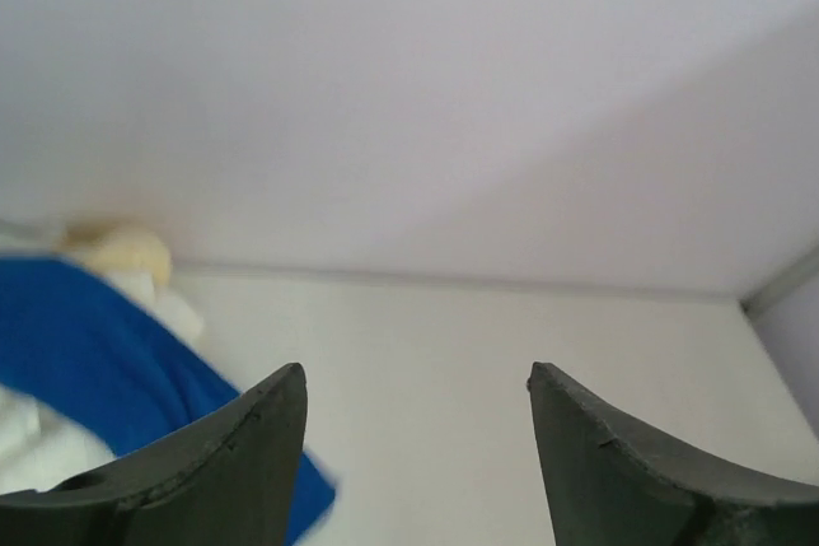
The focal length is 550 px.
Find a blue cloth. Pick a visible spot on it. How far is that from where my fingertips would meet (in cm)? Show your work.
Where the fingertips would meet: at (418, 372), depth ≈ 14.9 cm
Blue cloth: at (26, 315), depth ≈ 43.8 cm
Ahead = object depth - fingertip depth = 43.8 - 14.9 = 28.9 cm
Right of the fingertips ≈ -32.0 cm
Down from the fingertips ≈ -1.1 cm
Distance = √(ahead² + right² + down²) = √(28.9² + (-32.0)² + (-1.1)²) = 43.1 cm
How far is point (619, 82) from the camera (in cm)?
52.7
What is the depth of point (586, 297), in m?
0.840
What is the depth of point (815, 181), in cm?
71.7
